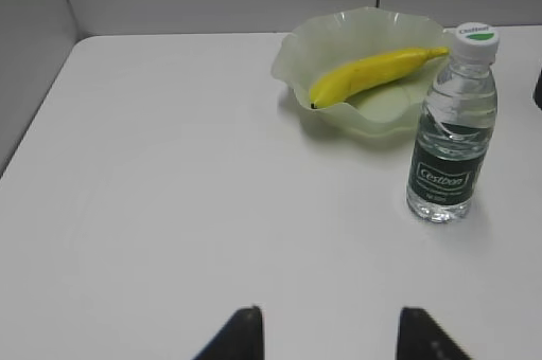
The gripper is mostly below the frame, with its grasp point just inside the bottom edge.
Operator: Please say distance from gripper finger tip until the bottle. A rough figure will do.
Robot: About 30 centimeters straight-line.
